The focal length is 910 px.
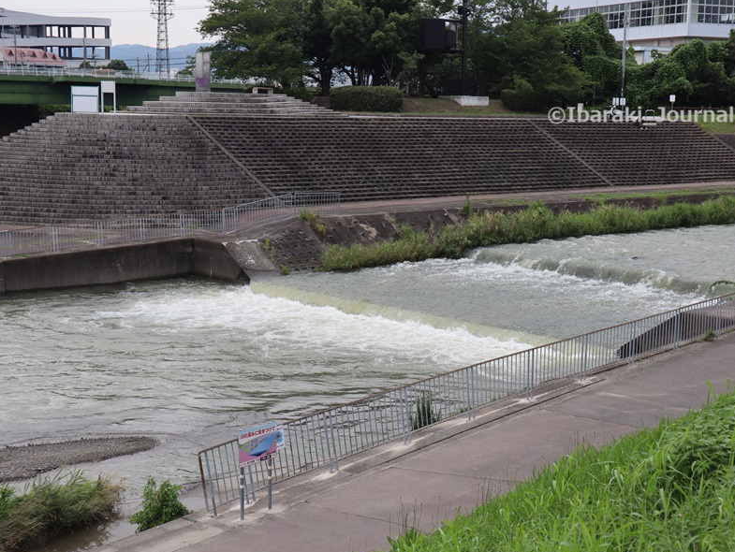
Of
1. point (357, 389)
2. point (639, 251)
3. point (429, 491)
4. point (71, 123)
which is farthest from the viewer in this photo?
point (71, 123)

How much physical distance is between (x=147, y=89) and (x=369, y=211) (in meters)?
36.5

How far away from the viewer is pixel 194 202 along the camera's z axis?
128 ft

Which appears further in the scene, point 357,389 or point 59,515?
point 357,389

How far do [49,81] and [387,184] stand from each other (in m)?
31.4

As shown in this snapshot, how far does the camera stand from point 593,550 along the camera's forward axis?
22.6 feet

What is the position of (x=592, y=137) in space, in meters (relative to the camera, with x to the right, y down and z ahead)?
(14.25, -8.82, 58.03)

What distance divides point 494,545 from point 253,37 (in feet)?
211

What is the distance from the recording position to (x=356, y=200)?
4237 cm

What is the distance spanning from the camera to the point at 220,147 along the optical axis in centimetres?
4302

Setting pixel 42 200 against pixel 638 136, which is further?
pixel 638 136

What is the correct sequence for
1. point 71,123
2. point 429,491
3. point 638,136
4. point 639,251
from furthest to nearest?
1. point 638,136
2. point 71,123
3. point 639,251
4. point 429,491

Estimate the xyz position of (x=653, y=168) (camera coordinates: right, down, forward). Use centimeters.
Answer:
(1722, -646, 5517)

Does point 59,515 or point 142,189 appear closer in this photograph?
point 59,515

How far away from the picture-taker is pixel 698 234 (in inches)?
1546

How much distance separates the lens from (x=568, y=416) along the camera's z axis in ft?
45.0

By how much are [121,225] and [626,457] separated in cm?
2986

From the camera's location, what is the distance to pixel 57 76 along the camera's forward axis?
6331cm

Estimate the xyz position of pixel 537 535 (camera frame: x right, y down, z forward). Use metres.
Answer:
(1.41, 2.16, 7.58)

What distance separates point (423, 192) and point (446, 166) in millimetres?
4113

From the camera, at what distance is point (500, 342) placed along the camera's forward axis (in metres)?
22.9

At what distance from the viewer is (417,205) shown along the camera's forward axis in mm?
40548

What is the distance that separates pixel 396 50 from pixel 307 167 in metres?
26.8
